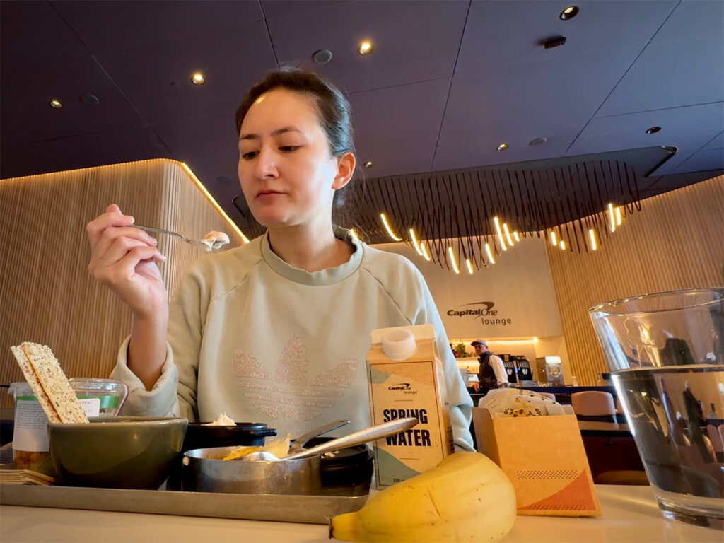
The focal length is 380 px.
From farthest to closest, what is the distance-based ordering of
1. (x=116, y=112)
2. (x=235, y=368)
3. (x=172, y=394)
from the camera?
1. (x=116, y=112)
2. (x=235, y=368)
3. (x=172, y=394)

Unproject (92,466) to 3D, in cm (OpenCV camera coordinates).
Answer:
(-28, 20, 40)

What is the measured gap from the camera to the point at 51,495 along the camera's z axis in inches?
15.2

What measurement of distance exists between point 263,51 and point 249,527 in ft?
10.6

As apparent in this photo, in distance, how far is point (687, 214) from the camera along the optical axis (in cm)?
549

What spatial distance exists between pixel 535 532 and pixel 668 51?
4132 mm

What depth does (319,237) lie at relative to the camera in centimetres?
107

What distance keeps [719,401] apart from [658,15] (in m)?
3.66

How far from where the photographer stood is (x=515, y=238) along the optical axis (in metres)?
5.25

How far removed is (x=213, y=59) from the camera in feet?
9.53

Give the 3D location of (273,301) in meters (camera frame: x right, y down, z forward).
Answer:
(-0.24, 0.08, 1.02)

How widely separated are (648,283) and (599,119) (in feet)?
10.7

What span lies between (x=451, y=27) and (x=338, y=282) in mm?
2617

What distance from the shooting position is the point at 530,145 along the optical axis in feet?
13.7

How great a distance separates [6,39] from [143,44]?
90 centimetres

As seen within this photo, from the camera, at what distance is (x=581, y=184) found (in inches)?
198

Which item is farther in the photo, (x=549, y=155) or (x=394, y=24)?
(x=549, y=155)

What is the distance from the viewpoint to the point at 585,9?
271 centimetres

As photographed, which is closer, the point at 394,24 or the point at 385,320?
the point at 385,320

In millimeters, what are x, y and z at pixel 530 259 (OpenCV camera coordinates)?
(3017, -221, 6875)

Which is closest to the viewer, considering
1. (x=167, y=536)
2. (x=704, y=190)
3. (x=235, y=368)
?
(x=167, y=536)

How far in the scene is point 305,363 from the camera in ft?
3.10

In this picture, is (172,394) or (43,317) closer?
(172,394)
